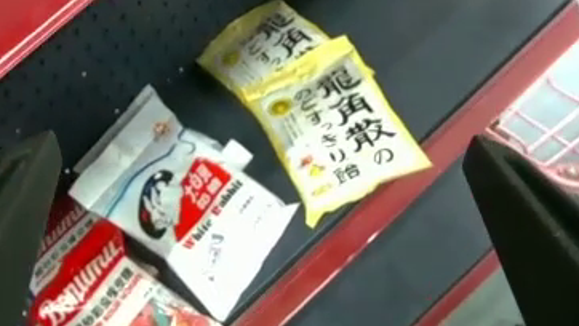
Query: Is the distance from the camera to the spot at pixel <351, 269> smaller than the distance from the camera to the white bag near <187, 206>?
Result: Nope.
Query: depth of the spot at pixel <418, 7>
Give it in cm. Roughly is fine.
Result: 65 cm.
Query: At what distance from the camera does the spot at pixel <301, 74> appear? Give it in cm. Roughly is fine.
Result: 61 cm.
Query: Please tell me the depth of the spot at pixel <205, 159> as seen from the camera. Give it in cm. Roughly is fine.
Result: 55 cm.
Query: i need the depth for the spot at pixel <95, 154>
Give it in cm. Roughly is fine.
Result: 60 cm.
